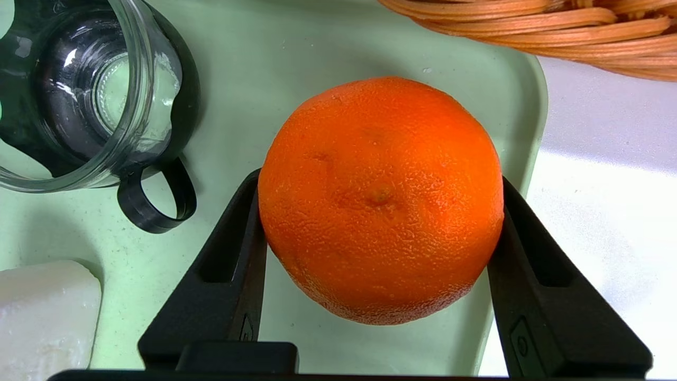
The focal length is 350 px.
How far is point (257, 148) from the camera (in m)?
0.161
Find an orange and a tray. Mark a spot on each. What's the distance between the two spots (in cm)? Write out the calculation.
Orange: pixel (382, 184), depth ≈ 8.4 cm
Tray: pixel (278, 49), depth ≈ 15.8 cm
Gap across the image ≈ 7.5 cm
Depth gap = 15.8 − 8.4 = 7.4 cm
Total distance = √(gap across the image² + depth gap²) = √(7.5² + 7.4²) = 10.5 cm
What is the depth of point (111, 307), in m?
0.170
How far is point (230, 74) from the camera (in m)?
0.161
